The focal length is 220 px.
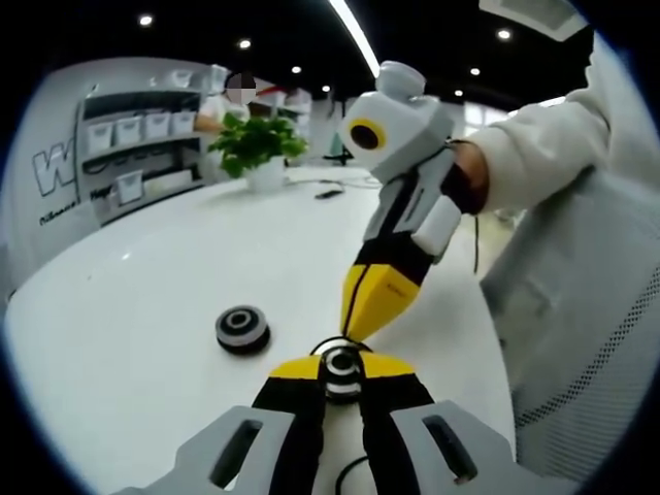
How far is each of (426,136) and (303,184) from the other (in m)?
0.796

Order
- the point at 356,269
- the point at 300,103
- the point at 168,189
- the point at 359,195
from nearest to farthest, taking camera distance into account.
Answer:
the point at 356,269
the point at 359,195
the point at 168,189
the point at 300,103

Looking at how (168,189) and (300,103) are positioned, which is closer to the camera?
(168,189)

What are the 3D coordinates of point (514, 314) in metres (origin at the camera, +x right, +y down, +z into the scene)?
(0.194, 0.066, 0.173)

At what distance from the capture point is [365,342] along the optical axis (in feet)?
0.519

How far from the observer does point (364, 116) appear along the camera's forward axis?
128mm

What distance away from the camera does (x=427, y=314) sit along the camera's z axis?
18.4cm

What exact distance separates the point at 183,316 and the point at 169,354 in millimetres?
51

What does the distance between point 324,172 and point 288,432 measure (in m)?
1.327

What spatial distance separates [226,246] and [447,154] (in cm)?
32.0

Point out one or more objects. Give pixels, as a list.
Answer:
- rubber ring (341, 352)

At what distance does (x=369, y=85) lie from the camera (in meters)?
4.027

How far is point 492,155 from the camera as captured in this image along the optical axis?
13.4cm

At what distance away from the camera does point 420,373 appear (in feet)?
0.420

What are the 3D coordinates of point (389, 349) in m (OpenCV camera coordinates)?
(0.041, 0.073, 0.152)

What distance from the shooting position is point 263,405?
0.196ft

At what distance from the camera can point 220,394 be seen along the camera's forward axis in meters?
0.108

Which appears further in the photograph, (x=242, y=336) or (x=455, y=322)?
(x=455, y=322)
